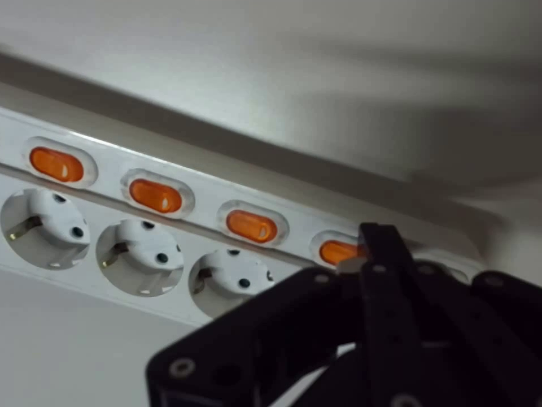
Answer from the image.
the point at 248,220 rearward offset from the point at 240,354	8 cm.
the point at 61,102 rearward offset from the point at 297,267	3 cm.
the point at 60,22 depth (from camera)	19 cm.
